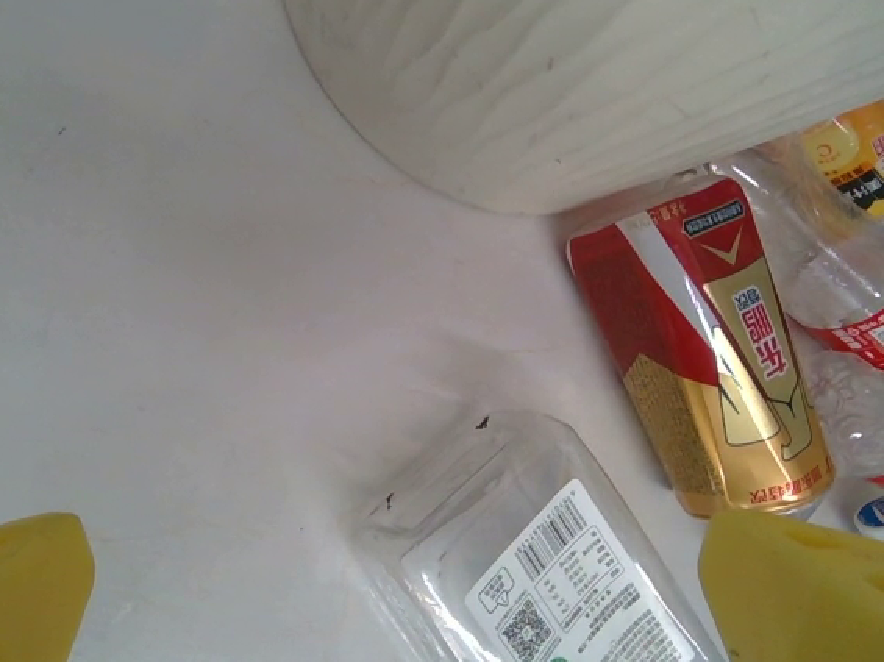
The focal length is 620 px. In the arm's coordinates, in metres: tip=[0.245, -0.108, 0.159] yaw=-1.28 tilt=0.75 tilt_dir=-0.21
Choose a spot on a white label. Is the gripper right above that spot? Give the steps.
White label: pixel (573, 615)
Where the gripper would land: (234, 480)
Error right in the image ~ 0.109 m
Error up in the image ~ -0.047 m
Image right, in the arm's axes = (cos(yaw), sin(yaw)) = (cos(-1.28), sin(-1.28)) = (0.287, -0.958)
Image up, in the arm's axes = (-sin(yaw), cos(yaw)) = (0.958, 0.287)
Move = error right * image right + error up * image up = 0.109 * (0.287, -0.958) + (-0.047) * (0.958, 0.287) = (-0.014, -0.118) m
Target = tip + move = (0.245, -0.108) + (-0.014, -0.118) = (0.231, -0.226) m
Distance to move = sqrt((-0.014)**2 + (-0.118)**2) = 0.119 m
Lined up (within 0.02 m)? 0.119 >= 0.02, so no
